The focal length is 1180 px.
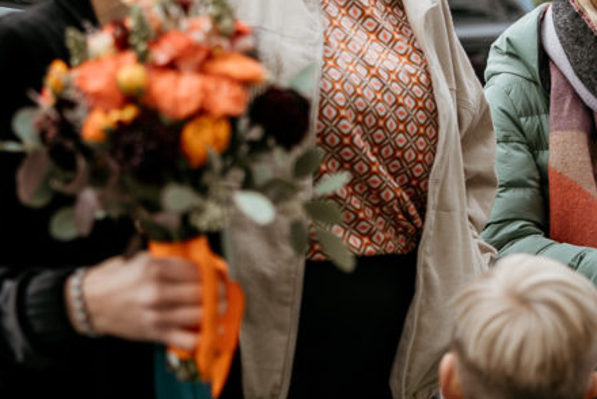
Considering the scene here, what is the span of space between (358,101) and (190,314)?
0.74 m

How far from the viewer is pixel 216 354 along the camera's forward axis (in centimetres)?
145

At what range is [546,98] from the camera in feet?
8.80

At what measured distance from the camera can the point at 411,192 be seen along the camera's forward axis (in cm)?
214

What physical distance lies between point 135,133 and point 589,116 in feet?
5.17

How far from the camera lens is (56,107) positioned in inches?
53.9

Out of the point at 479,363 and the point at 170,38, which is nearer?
the point at 170,38

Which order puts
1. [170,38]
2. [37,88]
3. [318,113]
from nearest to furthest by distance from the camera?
[170,38]
[37,88]
[318,113]

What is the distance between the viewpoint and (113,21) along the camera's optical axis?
150cm

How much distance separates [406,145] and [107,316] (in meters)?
0.83

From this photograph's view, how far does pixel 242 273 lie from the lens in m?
1.90

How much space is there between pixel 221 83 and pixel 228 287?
0.28 meters

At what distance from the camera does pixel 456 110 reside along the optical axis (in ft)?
7.32

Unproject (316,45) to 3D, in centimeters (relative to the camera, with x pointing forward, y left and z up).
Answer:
(200, -3, 26)

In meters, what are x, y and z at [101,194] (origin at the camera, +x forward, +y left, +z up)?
(1.35, 0.22, 0.01)

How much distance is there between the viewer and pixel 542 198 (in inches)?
106

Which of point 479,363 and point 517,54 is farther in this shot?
point 517,54

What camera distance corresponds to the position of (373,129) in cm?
206

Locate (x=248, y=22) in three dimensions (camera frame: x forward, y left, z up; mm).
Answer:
(1972, 83, 296)

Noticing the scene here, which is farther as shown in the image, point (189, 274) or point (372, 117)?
point (372, 117)

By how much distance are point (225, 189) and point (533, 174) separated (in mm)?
1441

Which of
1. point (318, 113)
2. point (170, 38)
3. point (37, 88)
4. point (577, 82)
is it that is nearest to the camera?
point (170, 38)

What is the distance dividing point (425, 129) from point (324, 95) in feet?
0.78
